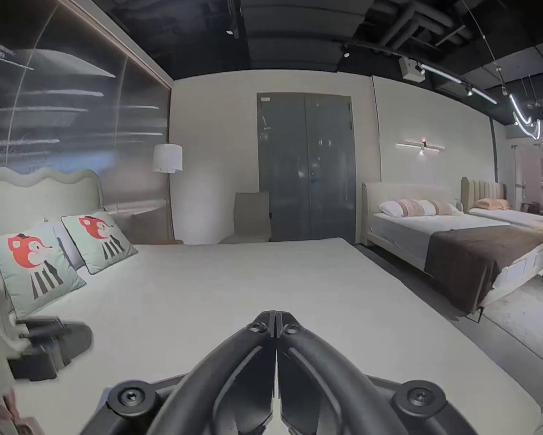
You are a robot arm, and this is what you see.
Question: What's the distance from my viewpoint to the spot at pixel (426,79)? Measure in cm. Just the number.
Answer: 263.5

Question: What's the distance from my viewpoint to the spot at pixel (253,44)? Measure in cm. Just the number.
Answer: 205.7

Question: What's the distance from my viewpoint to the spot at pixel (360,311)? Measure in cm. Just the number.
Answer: 54.8

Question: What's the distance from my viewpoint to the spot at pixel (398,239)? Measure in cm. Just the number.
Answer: 201.9

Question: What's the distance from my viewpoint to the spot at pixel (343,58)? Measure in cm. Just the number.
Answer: 263.6

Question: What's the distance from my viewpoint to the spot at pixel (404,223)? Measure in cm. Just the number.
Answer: 196.2

